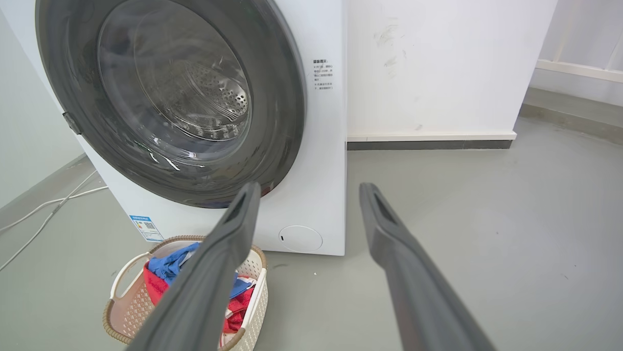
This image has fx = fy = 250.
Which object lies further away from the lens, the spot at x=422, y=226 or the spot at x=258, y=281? The spot at x=422, y=226
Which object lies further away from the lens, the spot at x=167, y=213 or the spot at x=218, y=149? The spot at x=167, y=213
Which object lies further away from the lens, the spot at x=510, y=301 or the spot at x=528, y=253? The spot at x=528, y=253
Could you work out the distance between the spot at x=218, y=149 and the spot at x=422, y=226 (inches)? 24.5 inches
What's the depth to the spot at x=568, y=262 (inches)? 24.6 inches
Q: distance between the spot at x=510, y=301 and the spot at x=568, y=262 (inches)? 8.6 inches
